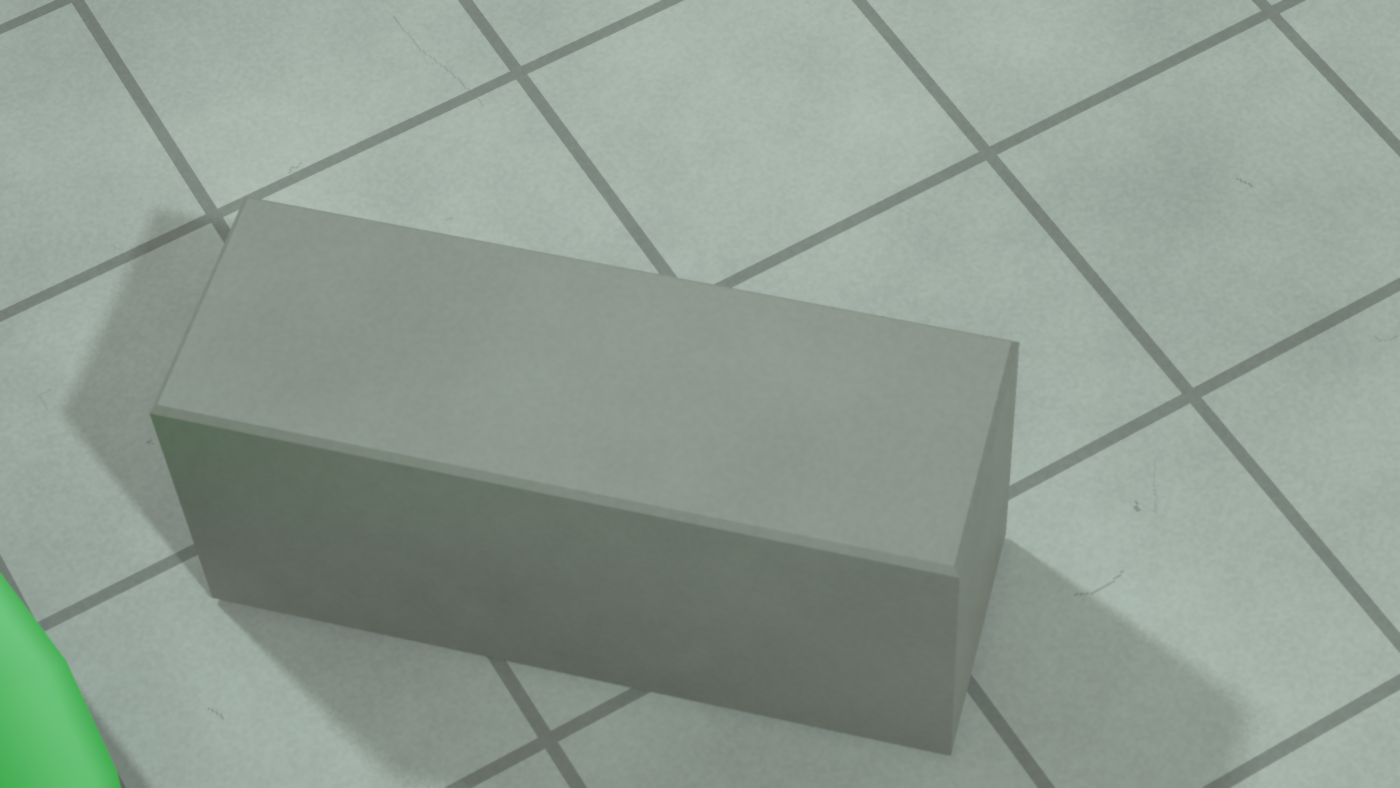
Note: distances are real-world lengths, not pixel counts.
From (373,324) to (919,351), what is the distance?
6.3 centimetres

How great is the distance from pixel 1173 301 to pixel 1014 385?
0.057 m

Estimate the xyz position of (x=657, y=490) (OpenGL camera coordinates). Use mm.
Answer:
(-5, -11, -342)

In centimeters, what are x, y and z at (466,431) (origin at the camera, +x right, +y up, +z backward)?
(-2.6, -0.4, -34.8)

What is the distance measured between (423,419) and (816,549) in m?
0.048

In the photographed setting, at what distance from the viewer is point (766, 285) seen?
1.349 feet

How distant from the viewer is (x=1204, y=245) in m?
0.412

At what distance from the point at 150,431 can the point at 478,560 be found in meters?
0.064

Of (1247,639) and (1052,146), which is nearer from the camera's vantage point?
(1247,639)

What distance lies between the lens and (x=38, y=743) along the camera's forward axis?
0.361m

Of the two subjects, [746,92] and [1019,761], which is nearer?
[1019,761]

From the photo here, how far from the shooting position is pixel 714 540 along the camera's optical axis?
13.47 inches

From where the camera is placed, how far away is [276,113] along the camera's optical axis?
432 millimetres

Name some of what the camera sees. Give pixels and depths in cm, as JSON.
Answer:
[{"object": "block", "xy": [595, 469], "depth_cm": 34.4}]

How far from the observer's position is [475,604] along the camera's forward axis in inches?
14.54

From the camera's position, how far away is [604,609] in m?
0.362

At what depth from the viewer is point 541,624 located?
36.9 cm
